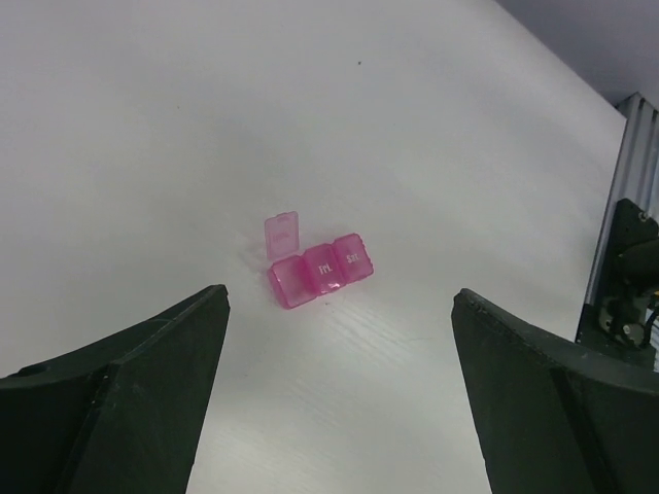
fingertip-to-pink pill box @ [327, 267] distance: 18cm
